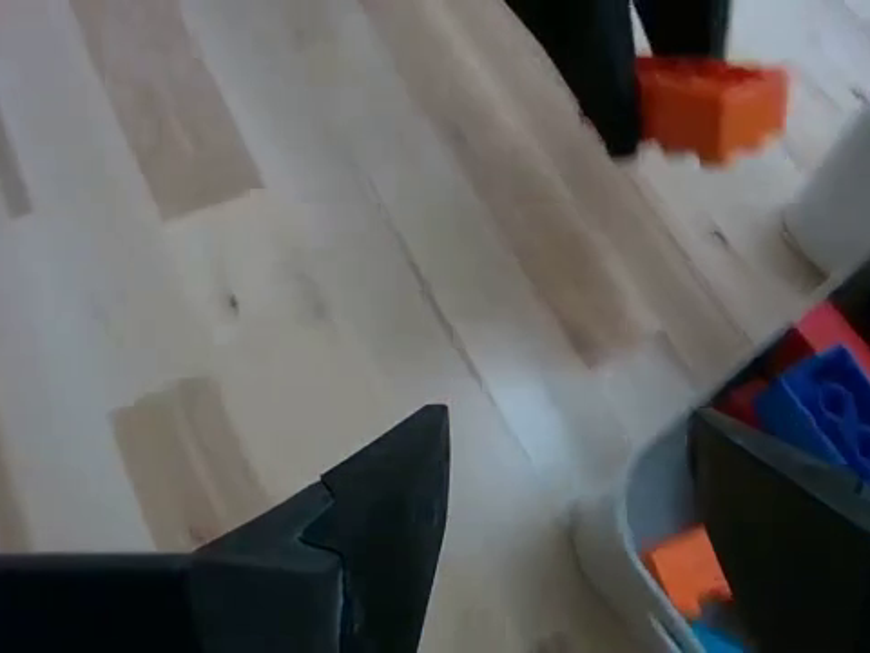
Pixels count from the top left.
**How wide do my fingers need to spread to hold the orange block at pixel (715, 102)?**
about 4.3 cm

